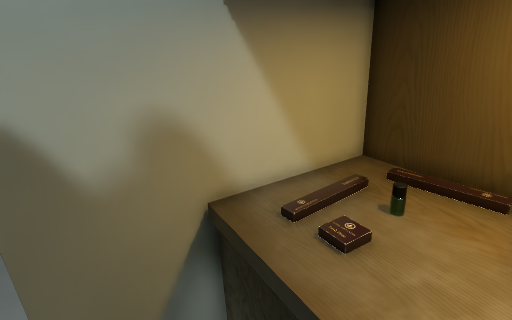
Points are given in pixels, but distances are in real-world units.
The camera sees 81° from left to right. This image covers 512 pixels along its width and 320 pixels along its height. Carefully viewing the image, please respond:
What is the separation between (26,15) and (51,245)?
0.309 m

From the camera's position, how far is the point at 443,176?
589 mm

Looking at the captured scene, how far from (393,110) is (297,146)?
0.226 meters

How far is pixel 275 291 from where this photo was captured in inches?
15.28

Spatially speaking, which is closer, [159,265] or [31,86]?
[31,86]

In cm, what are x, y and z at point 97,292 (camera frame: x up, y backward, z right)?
(-21.9, -49.6, -26.2)

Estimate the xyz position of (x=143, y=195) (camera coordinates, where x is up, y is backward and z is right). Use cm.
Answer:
(-5.8, -49.0, -18.4)

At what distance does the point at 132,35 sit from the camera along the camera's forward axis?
418 millimetres

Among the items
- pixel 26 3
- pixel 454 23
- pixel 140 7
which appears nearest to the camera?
pixel 26 3

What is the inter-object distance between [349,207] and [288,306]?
0.218 meters

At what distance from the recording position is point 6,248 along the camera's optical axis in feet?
1.348

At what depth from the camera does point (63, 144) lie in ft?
1.349

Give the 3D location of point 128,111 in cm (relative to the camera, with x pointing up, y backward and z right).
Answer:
(7.2, -44.2, -18.8)

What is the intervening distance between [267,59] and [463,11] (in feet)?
1.096

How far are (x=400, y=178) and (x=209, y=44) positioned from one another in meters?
0.436

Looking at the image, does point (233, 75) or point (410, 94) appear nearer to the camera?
point (233, 75)

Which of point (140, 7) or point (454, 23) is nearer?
point (140, 7)

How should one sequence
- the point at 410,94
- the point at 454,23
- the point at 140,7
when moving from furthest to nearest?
the point at 410,94 > the point at 454,23 > the point at 140,7

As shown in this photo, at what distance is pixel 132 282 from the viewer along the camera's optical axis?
523mm

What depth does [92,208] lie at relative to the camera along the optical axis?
0.454 metres

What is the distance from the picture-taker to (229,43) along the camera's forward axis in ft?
1.618

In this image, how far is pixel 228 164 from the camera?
1.829 ft

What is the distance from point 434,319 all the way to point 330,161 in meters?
0.426
